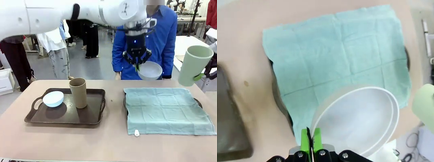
Operator: Is the distance from the camera to the surface at (330, 45) greater than the distance to the surface at (390, 152)?
Robot: No.
Operator: Find the depth of the surface at (323, 118). Use inches.
Robot: 6.3 inches.
Operator: The green mat near (337, 57) vs the surface at (292, 34): how much deeper into the scene is the first? Use inches.
Robot: 2.0 inches.
Operator: For this photo, is the surface at (374, 112) or the surface at (260, 37) closer to the camera?
Robot: The surface at (374, 112).
Operator: From the camera, how far is the surface at (350, 75)? Use inches.
Robot: 16.0 inches.
Operator: Compute the norm of the vector from the surface at (260, 37) to the green mat near (337, 57). Use inches.
Robot: 8.3 inches.
